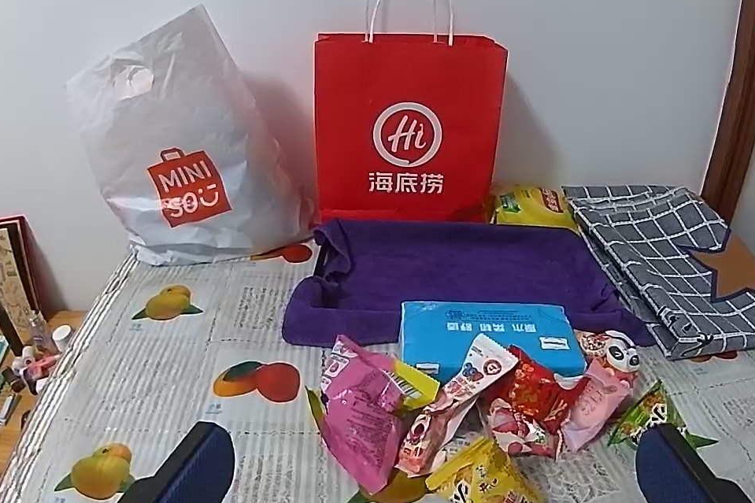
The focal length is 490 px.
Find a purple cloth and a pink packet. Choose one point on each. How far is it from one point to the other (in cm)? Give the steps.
Purple cloth: pixel (372, 265), depth ≈ 59.9 cm
Pink packet: pixel (486, 361), depth ≈ 36.9 cm
Gap across the image ≈ 14.4 cm
Depth gap = 59.9 − 36.9 = 23.0 cm
Distance = √(gap across the image² + depth gap²) = √(14.4² + 23.0²) = 27.1 cm
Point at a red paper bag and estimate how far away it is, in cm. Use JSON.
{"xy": [407, 109], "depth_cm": 55.4}
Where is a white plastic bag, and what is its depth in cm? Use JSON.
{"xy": [184, 159], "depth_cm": 49.5}
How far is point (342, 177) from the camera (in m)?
0.598
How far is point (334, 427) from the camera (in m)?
0.350
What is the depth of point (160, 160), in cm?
49.2
